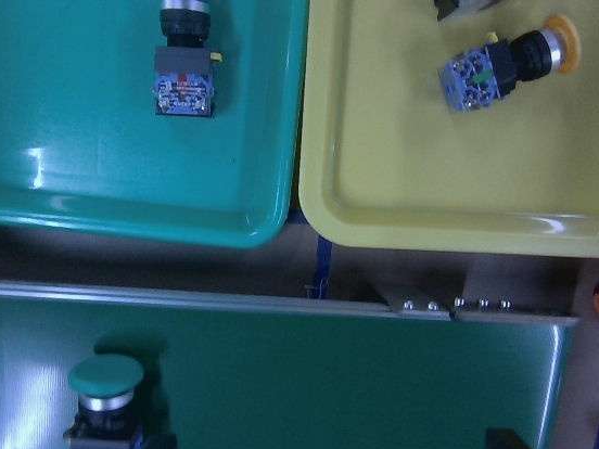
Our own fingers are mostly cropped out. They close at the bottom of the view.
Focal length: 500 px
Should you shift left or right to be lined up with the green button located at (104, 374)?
left

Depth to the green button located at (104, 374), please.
0.275 m

